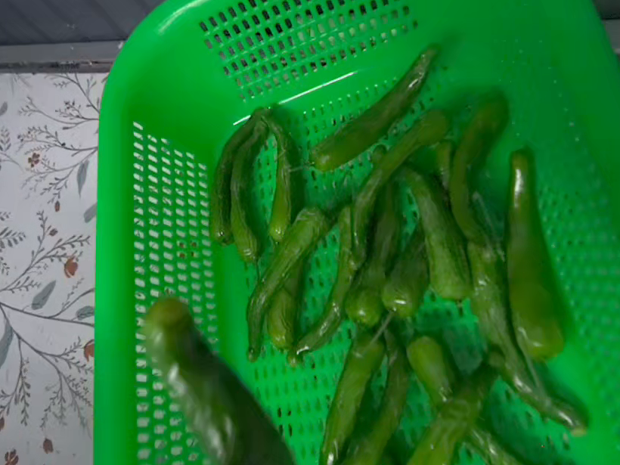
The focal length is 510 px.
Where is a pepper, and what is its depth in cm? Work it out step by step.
Position in the image: (370, 126)
Edges: (317, 169), (430, 69)
Span in pixels = sqrt((430 - 317)^2 + (169 - 69)^2) = 151 px
Physical span ≈ 9.3 cm
Distance from the camera = focal length * physical span / span in pixels = 510 * 9.3 / 151 = 31.4 cm
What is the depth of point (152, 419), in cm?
27.3
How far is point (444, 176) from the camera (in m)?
0.298
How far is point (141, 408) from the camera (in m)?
0.273
